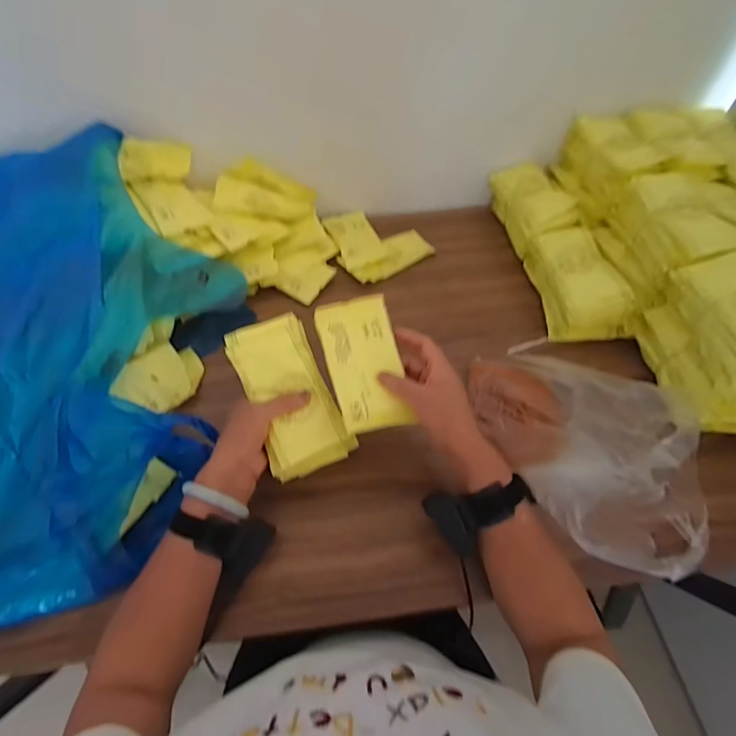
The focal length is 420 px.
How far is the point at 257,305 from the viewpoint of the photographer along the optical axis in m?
0.705

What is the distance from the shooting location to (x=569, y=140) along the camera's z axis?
76.1 cm

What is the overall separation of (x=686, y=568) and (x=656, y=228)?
0.436m

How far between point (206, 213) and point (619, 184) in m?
0.667

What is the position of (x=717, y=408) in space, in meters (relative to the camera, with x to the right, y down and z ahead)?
(0.410, 0.047, 0.496)

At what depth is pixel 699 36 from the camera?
0.710 meters

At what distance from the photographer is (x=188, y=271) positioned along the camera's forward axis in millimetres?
641

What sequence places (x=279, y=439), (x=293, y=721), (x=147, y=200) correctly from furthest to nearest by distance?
(x=147, y=200)
(x=279, y=439)
(x=293, y=721)

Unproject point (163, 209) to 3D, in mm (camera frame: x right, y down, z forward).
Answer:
(-322, -250, 665)

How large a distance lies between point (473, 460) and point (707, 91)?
2.692 feet

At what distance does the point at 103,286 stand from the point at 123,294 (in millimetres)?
27

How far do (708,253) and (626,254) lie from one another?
14.4 cm

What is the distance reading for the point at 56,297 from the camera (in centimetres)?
53.6

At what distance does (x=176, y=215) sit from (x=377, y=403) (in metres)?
0.464

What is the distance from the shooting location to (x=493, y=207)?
84.4cm

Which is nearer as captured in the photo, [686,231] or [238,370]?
[238,370]

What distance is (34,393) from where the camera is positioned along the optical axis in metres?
0.489

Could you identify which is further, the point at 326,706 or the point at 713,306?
the point at 713,306

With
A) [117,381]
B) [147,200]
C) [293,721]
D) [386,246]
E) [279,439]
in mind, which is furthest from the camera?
[386,246]

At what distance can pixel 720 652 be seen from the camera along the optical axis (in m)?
0.971

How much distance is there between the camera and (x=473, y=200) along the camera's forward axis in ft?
2.902

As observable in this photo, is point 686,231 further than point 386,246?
No

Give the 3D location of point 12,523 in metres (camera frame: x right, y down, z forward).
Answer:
(-0.388, 0.170, 0.461)
